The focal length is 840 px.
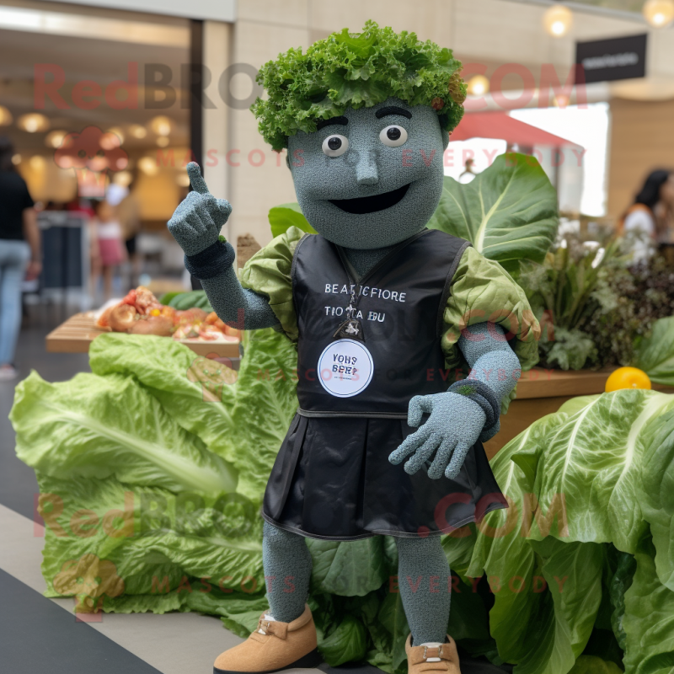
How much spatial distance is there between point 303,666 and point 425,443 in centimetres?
82

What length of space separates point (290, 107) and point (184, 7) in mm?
5204

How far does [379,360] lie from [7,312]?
4.94 meters

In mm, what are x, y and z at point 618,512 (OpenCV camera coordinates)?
(596, 372, 1771)

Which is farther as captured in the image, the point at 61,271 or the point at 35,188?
the point at 35,188

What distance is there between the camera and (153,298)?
10.8ft

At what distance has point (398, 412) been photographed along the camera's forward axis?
182 centimetres

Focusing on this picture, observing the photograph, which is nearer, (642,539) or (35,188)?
(642,539)

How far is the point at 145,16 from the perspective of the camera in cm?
639

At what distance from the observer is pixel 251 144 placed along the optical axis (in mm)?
6668

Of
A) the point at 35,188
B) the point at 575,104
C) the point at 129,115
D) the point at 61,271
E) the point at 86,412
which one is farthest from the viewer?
the point at 35,188

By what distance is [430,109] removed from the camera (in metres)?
1.85

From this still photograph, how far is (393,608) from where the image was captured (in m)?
2.12

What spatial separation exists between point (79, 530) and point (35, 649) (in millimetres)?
388

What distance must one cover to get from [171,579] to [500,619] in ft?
3.25

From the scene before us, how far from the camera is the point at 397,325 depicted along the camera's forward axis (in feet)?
5.96

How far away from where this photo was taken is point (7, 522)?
3076 mm

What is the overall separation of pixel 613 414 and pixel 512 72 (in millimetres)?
7763

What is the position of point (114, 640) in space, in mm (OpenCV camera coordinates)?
(-585, 798, 2197)

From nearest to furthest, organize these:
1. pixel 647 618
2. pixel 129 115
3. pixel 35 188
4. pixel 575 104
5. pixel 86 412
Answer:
1. pixel 647 618
2. pixel 86 412
3. pixel 575 104
4. pixel 129 115
5. pixel 35 188

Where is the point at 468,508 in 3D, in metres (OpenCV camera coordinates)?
(0.28, 0.37, 1.80)

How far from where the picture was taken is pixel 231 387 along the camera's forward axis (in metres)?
2.49
